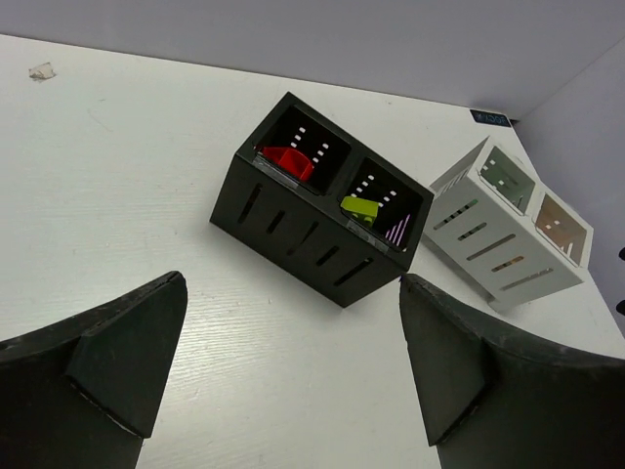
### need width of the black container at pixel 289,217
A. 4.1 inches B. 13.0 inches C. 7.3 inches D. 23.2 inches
C

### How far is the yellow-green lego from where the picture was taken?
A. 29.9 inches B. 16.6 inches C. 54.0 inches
B

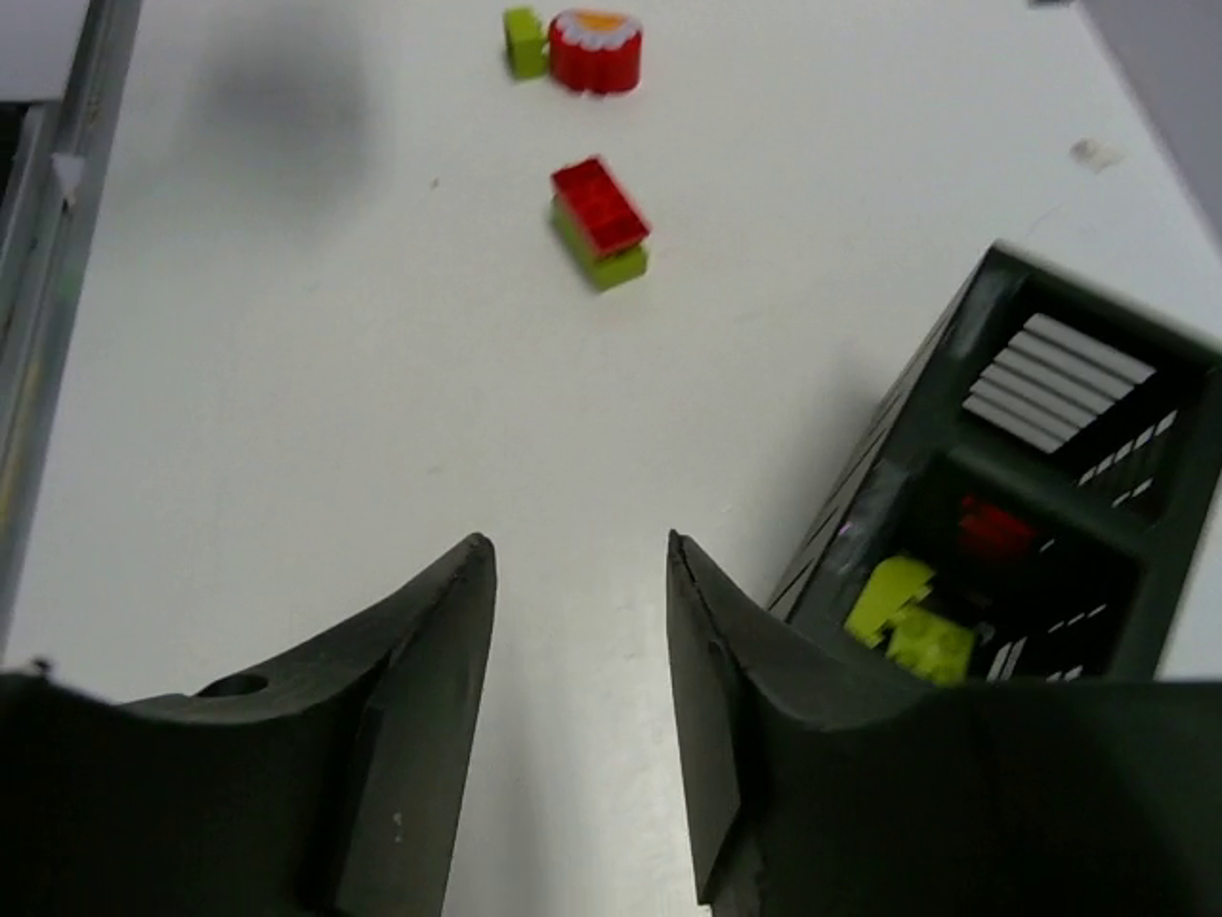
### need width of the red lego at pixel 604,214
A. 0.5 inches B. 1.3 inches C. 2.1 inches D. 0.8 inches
B

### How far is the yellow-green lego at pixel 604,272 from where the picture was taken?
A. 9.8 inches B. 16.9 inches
B

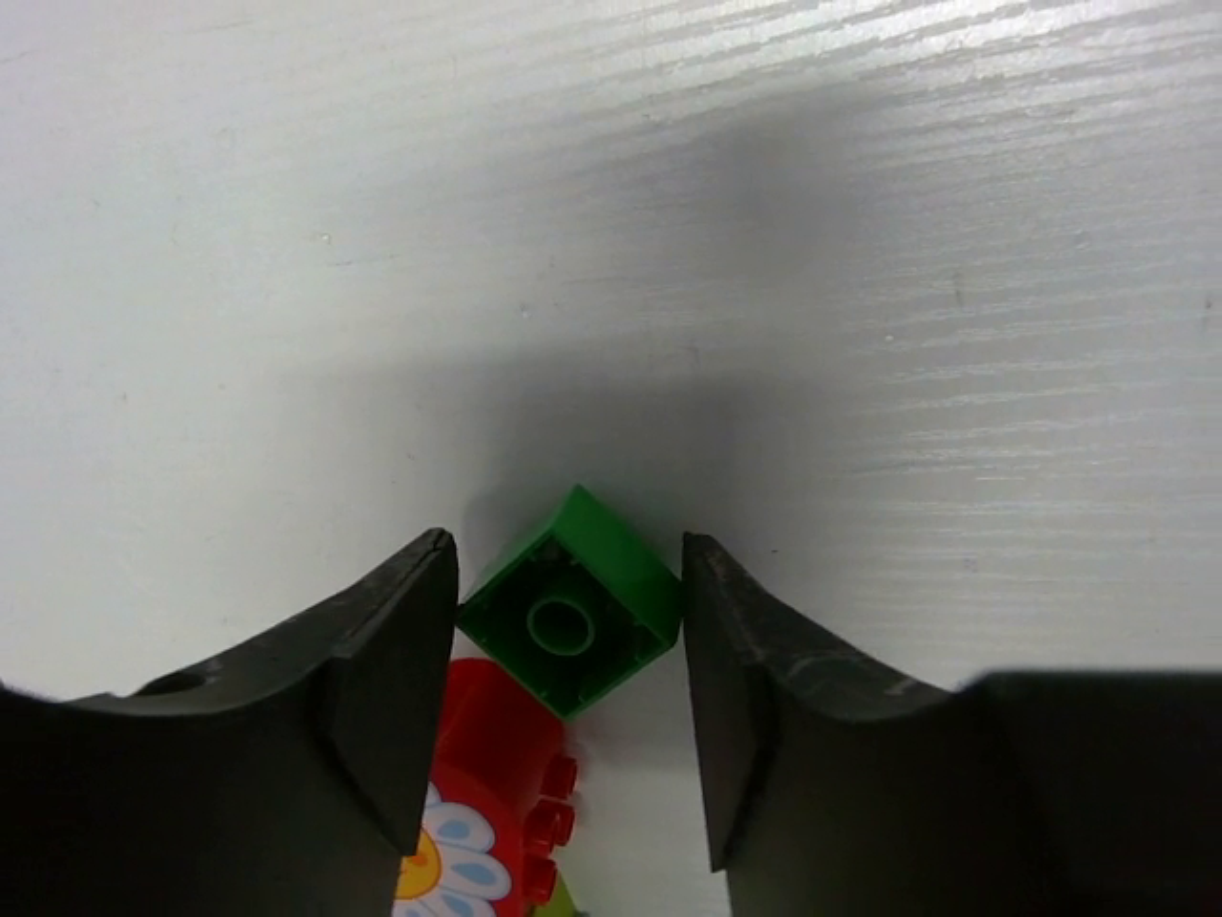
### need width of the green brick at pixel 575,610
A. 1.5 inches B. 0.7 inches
A

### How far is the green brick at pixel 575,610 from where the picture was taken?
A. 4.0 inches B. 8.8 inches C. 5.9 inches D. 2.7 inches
C

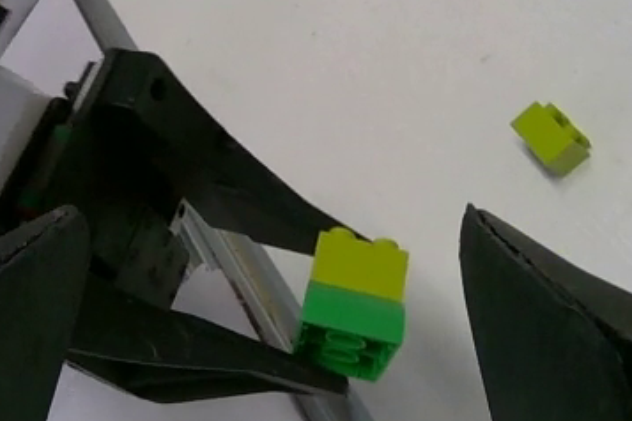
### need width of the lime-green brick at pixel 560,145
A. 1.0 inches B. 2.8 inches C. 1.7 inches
A

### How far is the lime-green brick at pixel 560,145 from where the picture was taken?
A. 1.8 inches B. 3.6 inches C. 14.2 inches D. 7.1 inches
C

